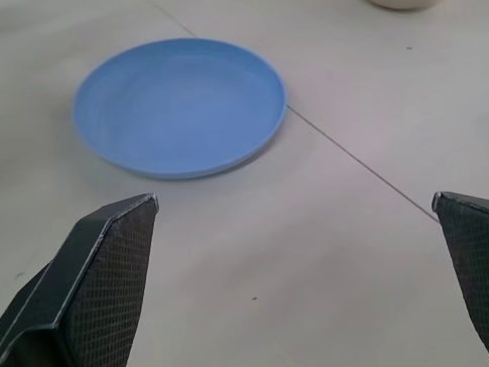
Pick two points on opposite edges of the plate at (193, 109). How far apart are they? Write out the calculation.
True size ≈ 19.4 cm
Edges: (73, 109), (285, 109)
Size in pixels = 285 - 73 = 212 px
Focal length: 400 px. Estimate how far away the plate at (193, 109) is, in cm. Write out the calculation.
Distance = focal length * true size / size in pixels = 400 * 19.4 / 212 = 36.6 cm
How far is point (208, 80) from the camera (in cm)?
41.8
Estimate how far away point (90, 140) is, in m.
0.341
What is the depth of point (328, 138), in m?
0.381
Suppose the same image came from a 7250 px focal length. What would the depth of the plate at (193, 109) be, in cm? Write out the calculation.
Distance = focal length * true size / size in pixels = 7250 * 19.4 / 212 = 663.4 cm
